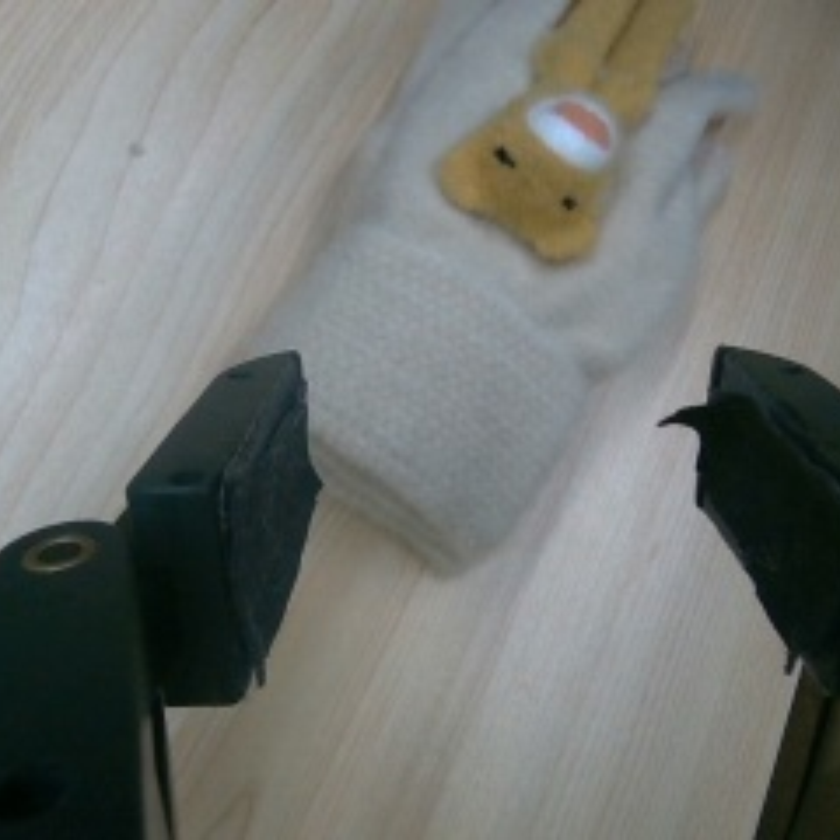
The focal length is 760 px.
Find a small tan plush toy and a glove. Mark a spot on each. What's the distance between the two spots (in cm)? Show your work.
Small tan plush toy: pixel (530, 169), depth ≈ 17.0 cm
Glove: pixel (456, 341), depth ≈ 16.9 cm
Difference across the image ≈ 4.2 cm
Depth difference = 17.0 - 16.9 = 0.1 cm
Total distance = √(difference across the image² + depth difference²) = √(4.2² + 0.1²) = 4.2 cm
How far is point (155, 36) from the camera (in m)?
0.222
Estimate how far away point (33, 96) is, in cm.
20.9
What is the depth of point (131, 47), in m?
0.219
